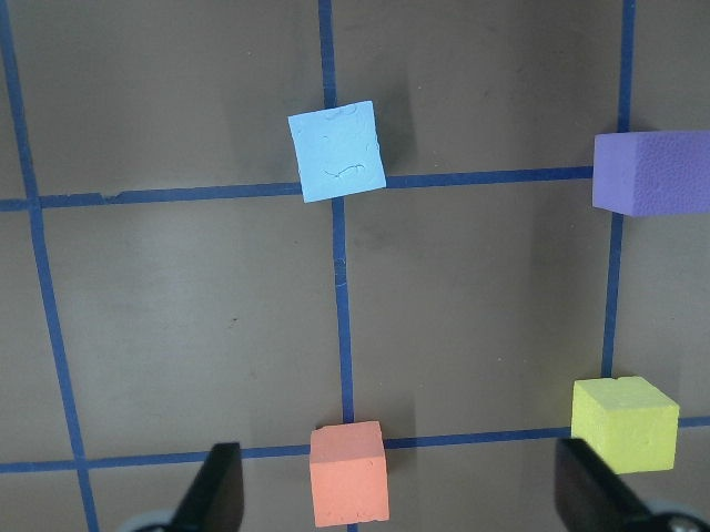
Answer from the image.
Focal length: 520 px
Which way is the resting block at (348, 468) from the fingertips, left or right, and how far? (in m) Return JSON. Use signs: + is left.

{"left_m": 0.019}

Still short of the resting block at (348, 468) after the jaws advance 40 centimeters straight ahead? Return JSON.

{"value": false}

